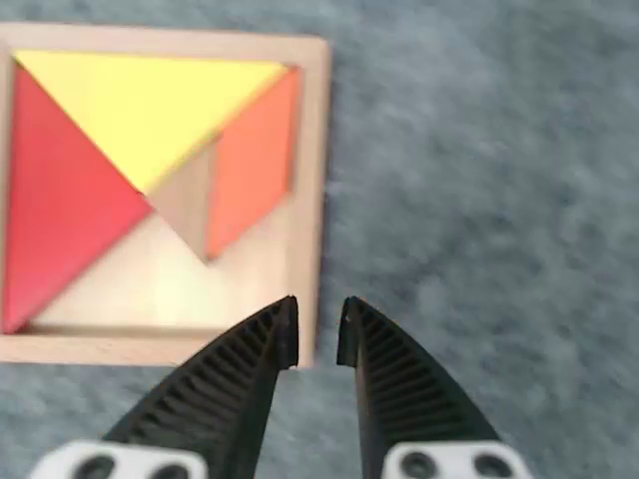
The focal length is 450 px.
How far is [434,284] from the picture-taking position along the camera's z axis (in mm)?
176

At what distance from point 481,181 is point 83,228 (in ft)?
0.500

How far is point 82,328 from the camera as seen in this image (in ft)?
0.569

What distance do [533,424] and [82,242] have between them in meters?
0.187

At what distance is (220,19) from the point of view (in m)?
0.172

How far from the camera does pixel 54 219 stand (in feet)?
0.554

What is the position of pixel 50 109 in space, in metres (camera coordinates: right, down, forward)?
(-0.103, -0.048, 0.167)

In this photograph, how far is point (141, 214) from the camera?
169 mm

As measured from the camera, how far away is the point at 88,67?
163 mm

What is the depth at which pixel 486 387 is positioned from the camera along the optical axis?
0.583 ft

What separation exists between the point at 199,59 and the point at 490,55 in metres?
0.109

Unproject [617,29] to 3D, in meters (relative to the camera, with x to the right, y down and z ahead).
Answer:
(0.112, -0.082, 0.174)

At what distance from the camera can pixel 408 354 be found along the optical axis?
0.105 meters

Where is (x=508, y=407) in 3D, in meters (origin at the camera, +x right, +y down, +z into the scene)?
(0.071, 0.066, 0.178)

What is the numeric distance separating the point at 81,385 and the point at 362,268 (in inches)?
4.64

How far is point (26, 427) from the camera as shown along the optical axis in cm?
17.4

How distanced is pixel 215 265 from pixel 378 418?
0.103m

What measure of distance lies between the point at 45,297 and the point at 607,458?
227mm
